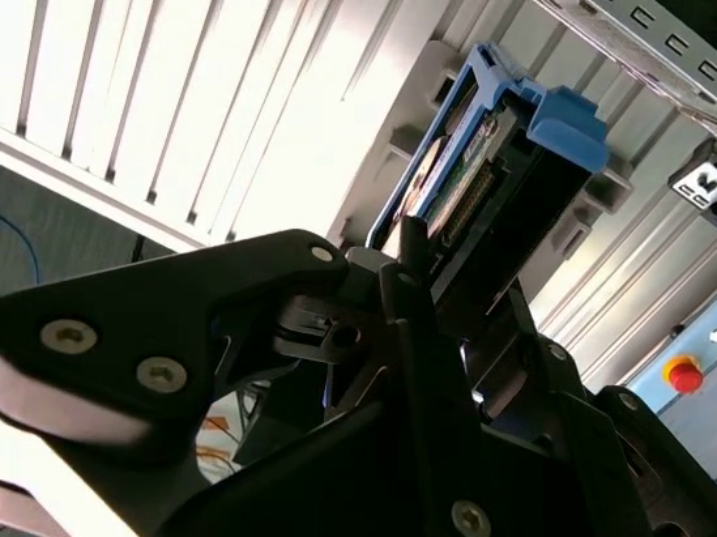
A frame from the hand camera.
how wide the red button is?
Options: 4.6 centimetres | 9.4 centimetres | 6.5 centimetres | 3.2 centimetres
3.2 centimetres
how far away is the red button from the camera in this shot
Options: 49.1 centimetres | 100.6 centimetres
49.1 centimetres
